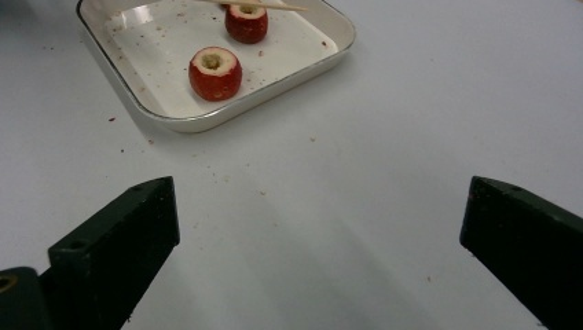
Input: The point at (440, 286) — depth? I need it in millimeters.
Output: 132 mm
Input: How far off is the point at (116, 307) from the point at (497, 239)? I need it in millimeters.
Output: 93 mm
Input: Kindly provide the distance between the point at (520, 195) and the point at (73, 183). I need it in millimeters.
Output: 180 mm
Input: I'd like the distance from the camera to the point at (259, 206). I need it in millimeters.
Output: 148 mm
Input: I need to know if the point at (497, 239) is closer than 59 mm to the camera. Write 1 for yes and 0 for no.
Output: 0
